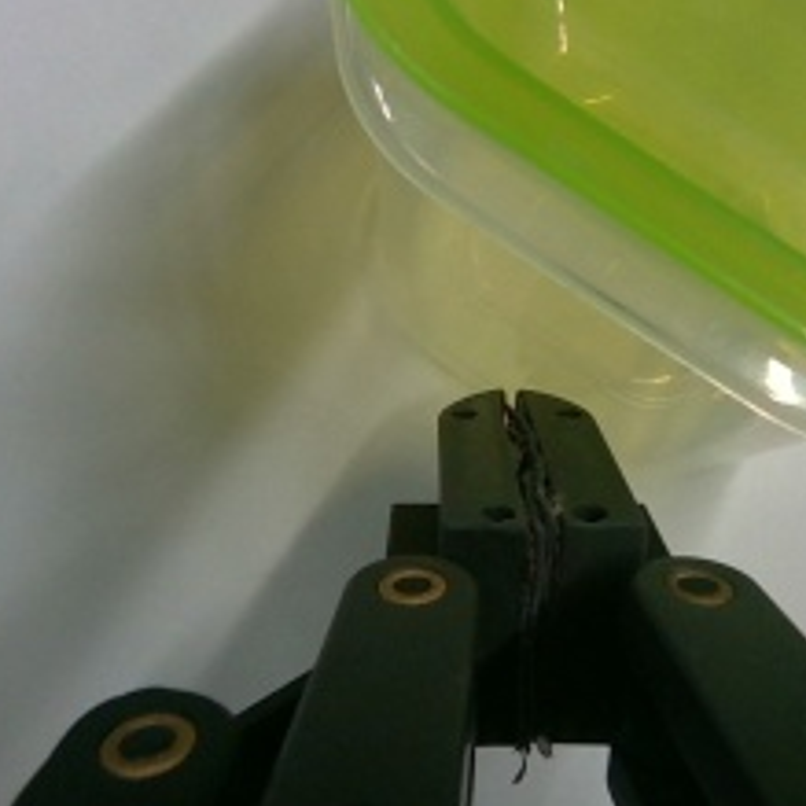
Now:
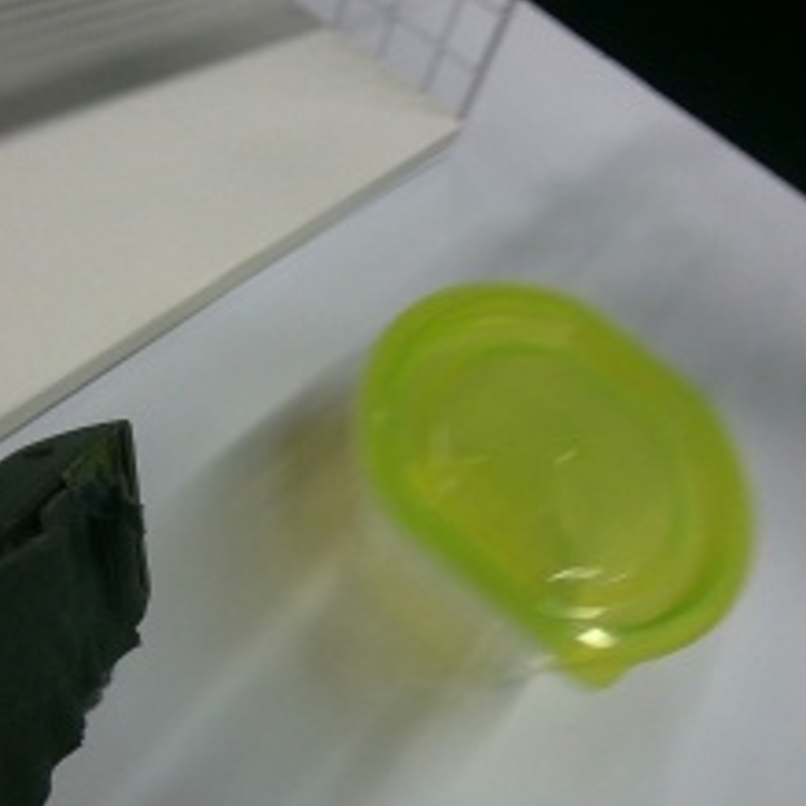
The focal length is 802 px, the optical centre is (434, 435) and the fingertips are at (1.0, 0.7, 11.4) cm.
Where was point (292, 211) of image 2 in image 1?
out of view
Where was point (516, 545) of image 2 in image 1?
[751, 150]
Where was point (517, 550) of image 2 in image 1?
[754, 158]
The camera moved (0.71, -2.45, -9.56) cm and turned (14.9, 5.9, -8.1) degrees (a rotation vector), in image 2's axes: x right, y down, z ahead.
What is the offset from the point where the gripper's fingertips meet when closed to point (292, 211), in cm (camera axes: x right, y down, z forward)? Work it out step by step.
Match in image 1: out of view, so can't triangulate
Depth ~ 27.9 cm
Right of the camera = (x - centre x) * depth / focal length = (292 - 434) * 27.9 / 802 = -4.9 cm
Down from the camera = (y - centre y) * depth / focal length = (211 - 435) * 27.9 / 802 = -7.8 cm
Offset = (right, down, depth) - fingertips = (-4.9, -7.8, 27.9) - (1.0, 0.7, 11.4) = (-5.9, -8.5, 16.5) cm
Between the fingers? no
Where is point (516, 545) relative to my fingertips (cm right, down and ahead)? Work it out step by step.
Match in image 1: (751, 150)
Lens distortion: small
Without the rotation = (751, 150) rotated by (-14.9, -5.9, 8.1) degrees = (666, 412)
Disparity in x = 666 - 516 = 150 px
Pixels from centre = 666 - 434 = 232 px
Depth = (focal length * move right - pixels from centre * move ahead) / disparity = (802 * 0.71 - 232 * (-9.56)) / 150 = (569.42 - (-2217.92)) / 150 = 2787.34 / 150 = 18.6 cm
Right of the camera = (x - centre x) * depth / focal length = (516 - 434) * 18.6 / 802 = 1.9 cm
Down from the camera = (y - centre y) * depth / focal length = (545 - 435) * 18.6 / 802 = 2.6 cm
Offset = (right, down, depth) - fingertips = (1.9, 2.6, 18.6) - (1.0, 0.7, 11.4) = (0.9, 1.9, 7.2) cm
Between the fingers? no
